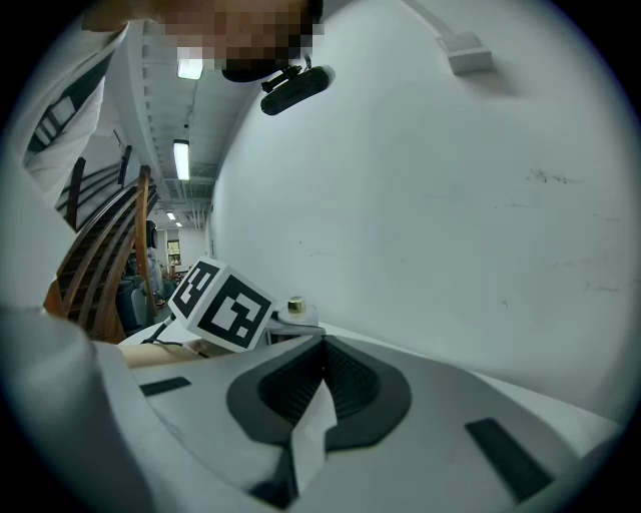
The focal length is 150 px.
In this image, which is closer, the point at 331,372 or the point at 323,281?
the point at 331,372

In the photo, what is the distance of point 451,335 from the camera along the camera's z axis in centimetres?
19.7

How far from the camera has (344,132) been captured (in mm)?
318

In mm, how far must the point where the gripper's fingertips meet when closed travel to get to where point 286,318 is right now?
134

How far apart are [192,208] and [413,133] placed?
197.76 inches

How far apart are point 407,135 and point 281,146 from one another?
20.12 inches

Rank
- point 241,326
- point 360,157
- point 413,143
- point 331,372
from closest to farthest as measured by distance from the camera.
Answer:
point 331,372, point 241,326, point 413,143, point 360,157

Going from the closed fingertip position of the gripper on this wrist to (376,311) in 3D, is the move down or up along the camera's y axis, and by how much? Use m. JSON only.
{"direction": "down", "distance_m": 0.064}

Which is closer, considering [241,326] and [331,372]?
[331,372]

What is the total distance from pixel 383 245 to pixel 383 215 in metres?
0.059

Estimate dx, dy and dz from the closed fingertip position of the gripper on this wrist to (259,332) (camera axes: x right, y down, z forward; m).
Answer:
(-0.052, 0.017, 0.019)

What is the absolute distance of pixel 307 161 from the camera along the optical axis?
0.425 metres

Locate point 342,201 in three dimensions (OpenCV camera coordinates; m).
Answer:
(0.045, -0.132, 0.349)

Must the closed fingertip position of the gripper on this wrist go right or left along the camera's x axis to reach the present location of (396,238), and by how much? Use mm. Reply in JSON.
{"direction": "right", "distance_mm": 143}

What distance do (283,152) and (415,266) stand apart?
1.992 ft

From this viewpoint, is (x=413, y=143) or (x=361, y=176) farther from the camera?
(x=361, y=176)

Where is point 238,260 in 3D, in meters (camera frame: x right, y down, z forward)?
(-0.676, 0.023, 1.120)

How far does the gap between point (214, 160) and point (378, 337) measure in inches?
128.13

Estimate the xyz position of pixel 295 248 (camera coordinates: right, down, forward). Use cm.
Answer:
(-9.2, -2.8, 50.6)

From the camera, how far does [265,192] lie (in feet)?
2.160

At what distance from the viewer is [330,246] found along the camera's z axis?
392mm

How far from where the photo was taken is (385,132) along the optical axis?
0.246 meters

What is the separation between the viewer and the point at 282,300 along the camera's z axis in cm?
61.8

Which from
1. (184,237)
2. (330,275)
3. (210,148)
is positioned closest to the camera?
(330,275)

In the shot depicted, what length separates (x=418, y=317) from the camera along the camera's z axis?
24.2 cm

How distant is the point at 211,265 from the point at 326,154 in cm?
39.7

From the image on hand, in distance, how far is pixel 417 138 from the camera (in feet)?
0.677
